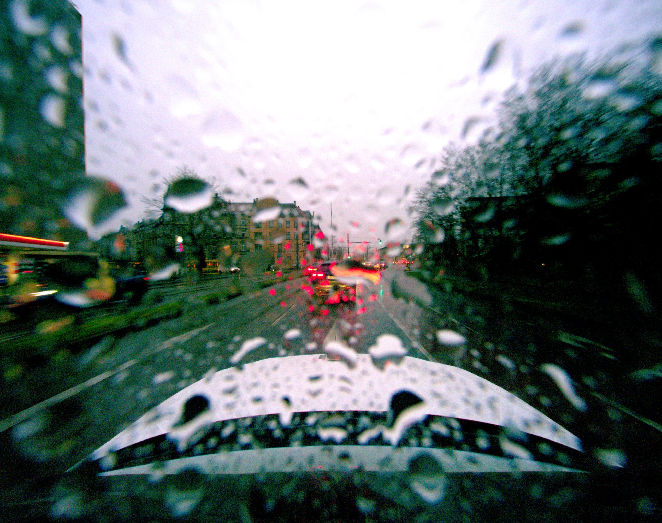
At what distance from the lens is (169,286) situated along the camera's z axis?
30.2 m

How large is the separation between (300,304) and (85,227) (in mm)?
49567

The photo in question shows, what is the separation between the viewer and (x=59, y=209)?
35.9 metres

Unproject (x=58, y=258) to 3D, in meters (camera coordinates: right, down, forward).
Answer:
(-39.92, -0.29, 35.63)

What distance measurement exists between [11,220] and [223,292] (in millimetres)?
38357

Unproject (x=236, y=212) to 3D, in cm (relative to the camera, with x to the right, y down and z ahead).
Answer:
(-2810, -1330, 7006)

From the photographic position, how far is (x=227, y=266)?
4994 centimetres

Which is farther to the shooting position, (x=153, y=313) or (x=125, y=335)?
(x=153, y=313)

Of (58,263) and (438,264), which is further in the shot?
(58,263)

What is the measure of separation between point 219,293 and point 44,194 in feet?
137

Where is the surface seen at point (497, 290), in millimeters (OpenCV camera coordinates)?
(7301, 1344, 11190)

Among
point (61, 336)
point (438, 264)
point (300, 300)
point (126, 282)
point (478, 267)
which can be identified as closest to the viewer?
point (61, 336)

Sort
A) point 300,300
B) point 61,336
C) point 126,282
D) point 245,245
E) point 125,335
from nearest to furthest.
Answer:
1. point 61,336
2. point 125,335
3. point 300,300
4. point 126,282
5. point 245,245

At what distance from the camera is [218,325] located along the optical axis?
21.2ft

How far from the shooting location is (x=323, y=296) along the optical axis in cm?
942

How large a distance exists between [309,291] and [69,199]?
4911 centimetres

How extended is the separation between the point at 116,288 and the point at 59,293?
6.50 feet

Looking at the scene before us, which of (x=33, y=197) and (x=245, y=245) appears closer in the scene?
(x=33, y=197)

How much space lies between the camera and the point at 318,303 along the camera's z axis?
9.23 m

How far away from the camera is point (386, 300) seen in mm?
9891

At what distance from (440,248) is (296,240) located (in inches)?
1971

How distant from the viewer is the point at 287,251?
7208cm

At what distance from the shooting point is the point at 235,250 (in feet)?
230
